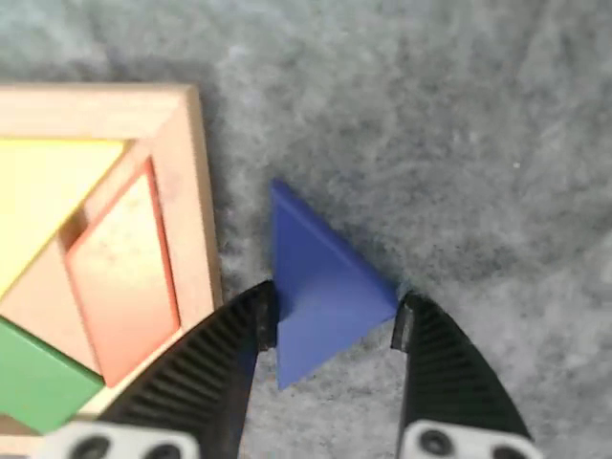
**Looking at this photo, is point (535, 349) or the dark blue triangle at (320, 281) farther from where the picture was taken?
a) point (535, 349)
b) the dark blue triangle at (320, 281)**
a

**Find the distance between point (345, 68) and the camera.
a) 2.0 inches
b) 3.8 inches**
b

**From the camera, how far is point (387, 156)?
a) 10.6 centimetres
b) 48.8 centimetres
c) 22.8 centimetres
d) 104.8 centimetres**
a

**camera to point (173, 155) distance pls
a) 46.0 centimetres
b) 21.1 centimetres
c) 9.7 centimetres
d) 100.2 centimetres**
c

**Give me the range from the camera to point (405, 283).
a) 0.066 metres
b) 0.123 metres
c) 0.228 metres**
b

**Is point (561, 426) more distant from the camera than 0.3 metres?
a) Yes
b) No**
b

